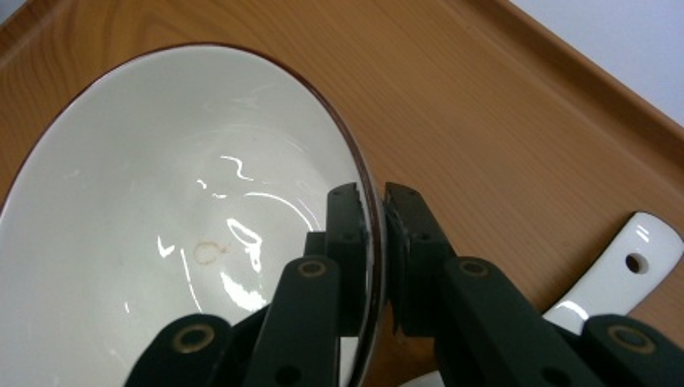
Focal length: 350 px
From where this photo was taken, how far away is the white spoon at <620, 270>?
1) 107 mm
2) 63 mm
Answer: 1) 107 mm
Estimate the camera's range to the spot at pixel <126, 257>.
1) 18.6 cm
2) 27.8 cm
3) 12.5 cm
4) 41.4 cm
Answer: 3) 12.5 cm
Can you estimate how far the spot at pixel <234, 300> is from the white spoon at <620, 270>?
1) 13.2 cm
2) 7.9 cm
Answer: 1) 13.2 cm
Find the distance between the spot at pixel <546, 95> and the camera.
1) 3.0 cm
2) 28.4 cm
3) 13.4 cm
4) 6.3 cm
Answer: 3) 13.4 cm
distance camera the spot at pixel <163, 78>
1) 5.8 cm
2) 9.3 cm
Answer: 2) 9.3 cm
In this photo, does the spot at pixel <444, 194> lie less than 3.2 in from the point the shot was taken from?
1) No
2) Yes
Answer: 1) No
